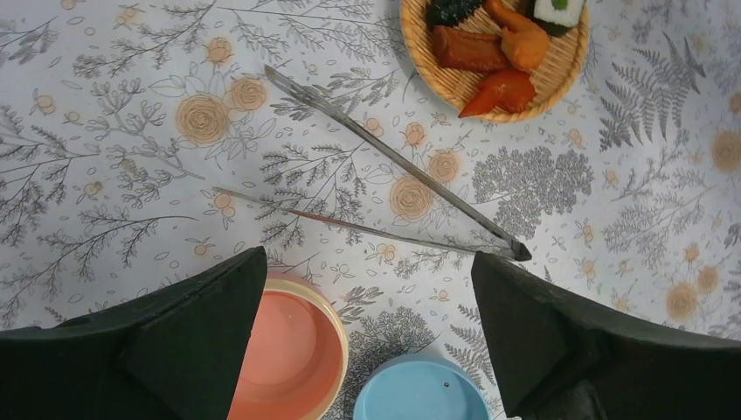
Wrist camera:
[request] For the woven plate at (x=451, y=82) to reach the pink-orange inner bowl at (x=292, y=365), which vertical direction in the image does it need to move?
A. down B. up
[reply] A
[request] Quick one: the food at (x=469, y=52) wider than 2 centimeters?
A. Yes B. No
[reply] A
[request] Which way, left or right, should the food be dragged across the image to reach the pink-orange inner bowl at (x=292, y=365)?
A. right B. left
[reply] B
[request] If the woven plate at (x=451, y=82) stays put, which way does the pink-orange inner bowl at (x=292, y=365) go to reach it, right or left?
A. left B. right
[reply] B
